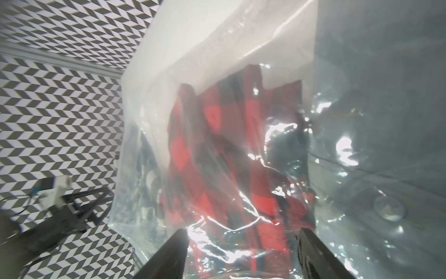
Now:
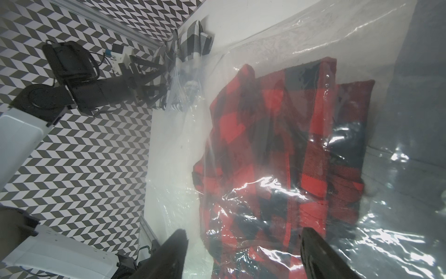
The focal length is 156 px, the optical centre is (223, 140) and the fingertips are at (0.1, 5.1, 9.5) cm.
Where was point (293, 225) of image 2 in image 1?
[256, 250]
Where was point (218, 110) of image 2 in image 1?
[170, 135]
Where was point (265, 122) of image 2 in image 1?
[208, 142]
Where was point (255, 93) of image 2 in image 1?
[197, 112]
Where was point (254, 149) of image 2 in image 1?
[203, 173]
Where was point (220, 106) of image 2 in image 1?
[171, 130]
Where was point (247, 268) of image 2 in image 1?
out of view
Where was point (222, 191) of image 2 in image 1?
[184, 223]
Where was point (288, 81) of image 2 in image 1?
[222, 95]
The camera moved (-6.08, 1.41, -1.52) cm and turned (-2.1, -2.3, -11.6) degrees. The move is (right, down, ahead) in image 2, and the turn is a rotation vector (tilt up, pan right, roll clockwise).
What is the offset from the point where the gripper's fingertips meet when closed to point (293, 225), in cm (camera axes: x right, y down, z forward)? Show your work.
Same point in image 1: (256, 250)
Lens distortion: small
Without the rotation = (256, 250) rotated by (2.1, 2.3, 11.6) degrees = (240, 247)
Disparity in x = 240 − 293 = -53 px
Pixels from centre = 240 − 223 = 17 px
Depth = (focal length × move right − pixels from centre × move ahead) / disparity = (156 × (-6.08) − 17 × (-1.52)) / (-53) = (-948.48 − (-25.84)) / (-53) = -922.64 / (-53) = 17.4 cm
Right of the camera ≈ 7.8 cm
Down from the camera ≈ 8.8 cm
From the fingertips = (right, down, depth) − fingertips = (7.8, 8.8, 17.4) − (0.1, 5.1, 9.5) = (7.7, 3.7, 7.9) cm
Is that point where the fingertips would close? no
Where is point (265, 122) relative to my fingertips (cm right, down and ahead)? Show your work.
Same point in image 1: (208, 142)
Lens distortion: small
Without the rotation = (208, 142) rotated by (2.1, 2.3, 11.6) degrees = (215, 134)
Disparity in x = 215 − 265 = -50 px
Pixels from centre = 215 − 223 = -8 px
Depth = (focal length × move right − pixels from centre × move ahead) / disparity = (156 × (-6.08) − (-8) × (-1.52)) / (-50) = (-948.48 − 12.16) / (-50) = -960.64 / (-50) = 19.2 cm
Right of the camera ≈ 5.2 cm
Down from the camera ≈ -2.0 cm
From the fingertips = (right, down, depth) − fingertips = (5.2, -2.0, 19.2) − (0.1, 5.1, 9.5) = (5.1, -7.1, 9.7) cm
Is that point where the fingertips would close? no
